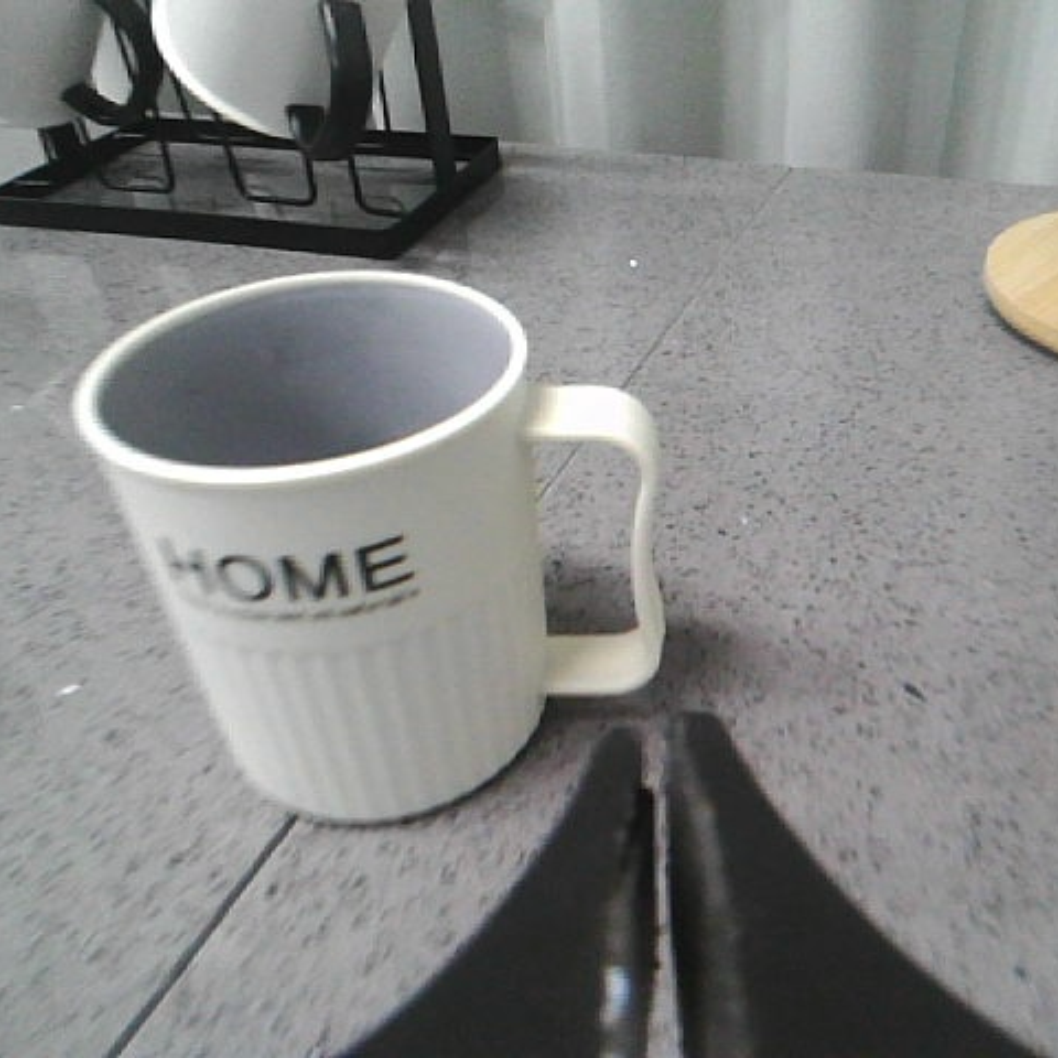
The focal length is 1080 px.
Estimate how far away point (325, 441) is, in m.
0.247
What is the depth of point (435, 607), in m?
0.203
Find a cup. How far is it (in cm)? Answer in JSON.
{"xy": [307, 439], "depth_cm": 24.5}
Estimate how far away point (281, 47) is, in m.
0.420
